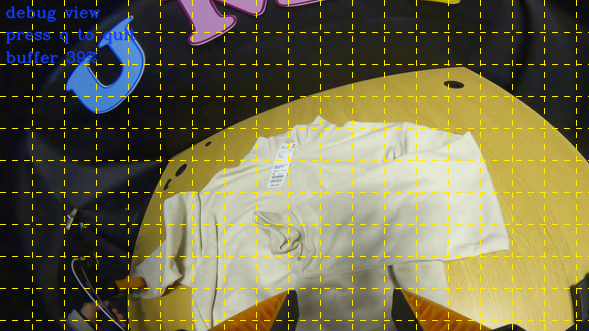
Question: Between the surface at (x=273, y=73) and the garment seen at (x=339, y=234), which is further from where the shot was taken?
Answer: surface at (x=273, y=73)

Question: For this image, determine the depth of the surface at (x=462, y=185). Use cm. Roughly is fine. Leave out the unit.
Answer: 23

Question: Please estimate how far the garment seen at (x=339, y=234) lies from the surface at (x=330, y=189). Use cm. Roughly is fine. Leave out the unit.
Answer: 9

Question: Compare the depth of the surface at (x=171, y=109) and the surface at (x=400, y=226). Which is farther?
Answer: surface at (x=171, y=109)

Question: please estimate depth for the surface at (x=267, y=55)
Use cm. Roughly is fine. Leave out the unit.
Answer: 50

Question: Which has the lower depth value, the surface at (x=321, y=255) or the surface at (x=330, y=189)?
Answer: surface at (x=321, y=255)

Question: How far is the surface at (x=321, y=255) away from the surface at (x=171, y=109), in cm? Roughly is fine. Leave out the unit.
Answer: 63

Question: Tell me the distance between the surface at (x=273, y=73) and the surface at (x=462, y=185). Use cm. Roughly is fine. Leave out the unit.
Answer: 54

